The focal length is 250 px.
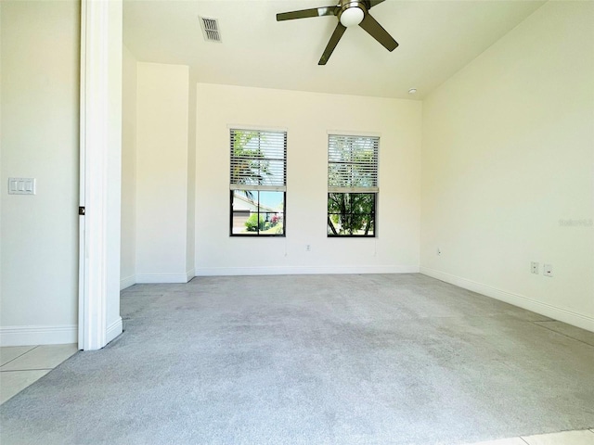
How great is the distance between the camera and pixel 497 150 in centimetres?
302

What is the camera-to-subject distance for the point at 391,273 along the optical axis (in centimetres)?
436

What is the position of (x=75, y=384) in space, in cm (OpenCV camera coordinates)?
(-118, 86, 131)

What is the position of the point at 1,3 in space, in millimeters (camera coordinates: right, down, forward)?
(-2003, -1487, 1665)

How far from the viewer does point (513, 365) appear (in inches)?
60.6

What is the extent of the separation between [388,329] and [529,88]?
2960mm

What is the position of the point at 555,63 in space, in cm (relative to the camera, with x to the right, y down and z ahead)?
(251, -155, 239)

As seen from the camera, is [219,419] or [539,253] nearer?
[219,419]

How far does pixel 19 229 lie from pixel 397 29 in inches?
154

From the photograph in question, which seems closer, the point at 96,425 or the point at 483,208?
the point at 96,425

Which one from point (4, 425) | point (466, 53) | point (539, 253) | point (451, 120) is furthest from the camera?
point (451, 120)

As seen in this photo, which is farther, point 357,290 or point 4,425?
point 357,290

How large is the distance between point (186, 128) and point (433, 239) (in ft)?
14.0

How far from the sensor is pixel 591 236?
6.95ft

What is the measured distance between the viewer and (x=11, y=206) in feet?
5.50

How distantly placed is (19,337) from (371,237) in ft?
14.2

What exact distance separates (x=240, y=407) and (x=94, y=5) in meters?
2.60

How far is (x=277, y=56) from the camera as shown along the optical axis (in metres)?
3.23

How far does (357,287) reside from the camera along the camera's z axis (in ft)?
11.1

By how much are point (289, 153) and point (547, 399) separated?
3863mm

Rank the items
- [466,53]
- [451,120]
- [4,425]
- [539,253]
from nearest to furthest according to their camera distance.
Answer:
[4,425] → [539,253] → [466,53] → [451,120]

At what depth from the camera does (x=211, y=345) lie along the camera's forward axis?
1747 millimetres

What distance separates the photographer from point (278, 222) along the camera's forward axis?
4266mm
